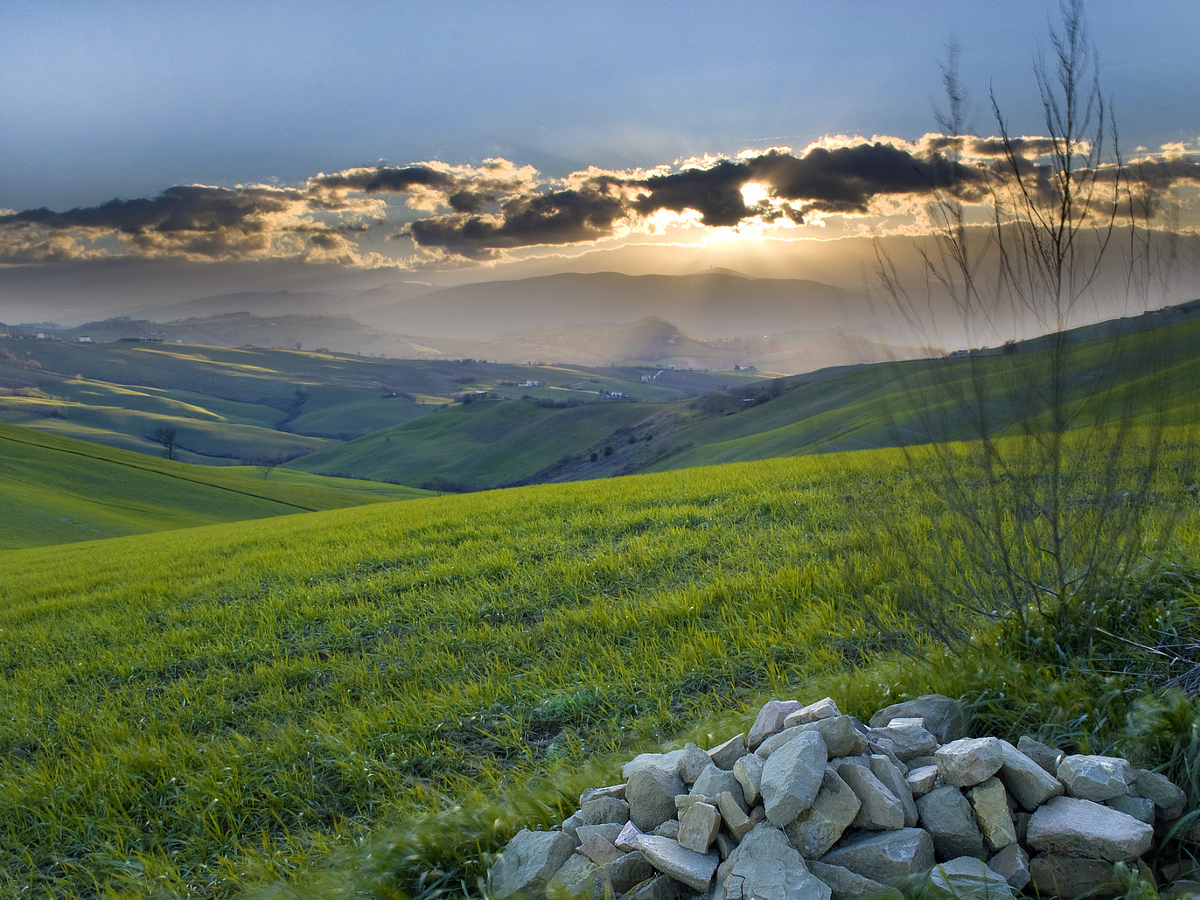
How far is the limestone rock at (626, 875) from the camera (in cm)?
278.3
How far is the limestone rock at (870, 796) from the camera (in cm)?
274.6
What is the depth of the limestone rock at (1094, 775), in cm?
273.6
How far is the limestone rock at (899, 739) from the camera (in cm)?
319.1
